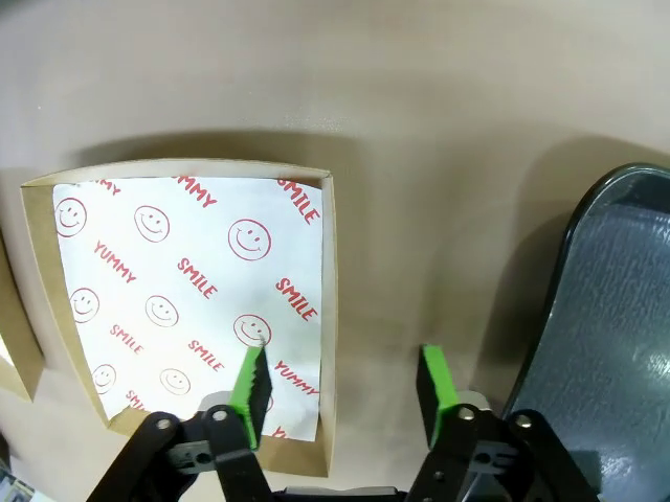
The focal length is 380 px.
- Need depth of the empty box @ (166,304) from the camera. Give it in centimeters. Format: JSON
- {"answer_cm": 16.4}
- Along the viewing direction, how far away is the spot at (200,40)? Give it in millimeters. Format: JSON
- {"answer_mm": 117}
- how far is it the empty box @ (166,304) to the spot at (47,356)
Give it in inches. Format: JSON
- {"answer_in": 5.3}
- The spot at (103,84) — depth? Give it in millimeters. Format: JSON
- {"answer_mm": 127}
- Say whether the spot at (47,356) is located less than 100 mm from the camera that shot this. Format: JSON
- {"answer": false}
